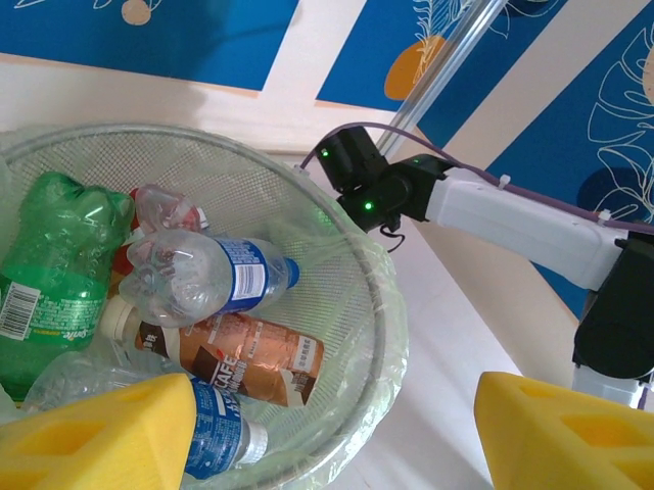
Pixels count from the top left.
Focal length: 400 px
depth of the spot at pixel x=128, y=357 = 28.6 centimeters.
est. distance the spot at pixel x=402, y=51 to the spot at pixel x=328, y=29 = 19.8 centimeters.
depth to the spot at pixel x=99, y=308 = 26.6 centimeters.
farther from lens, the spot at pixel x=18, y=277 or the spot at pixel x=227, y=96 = The spot at pixel x=227, y=96.
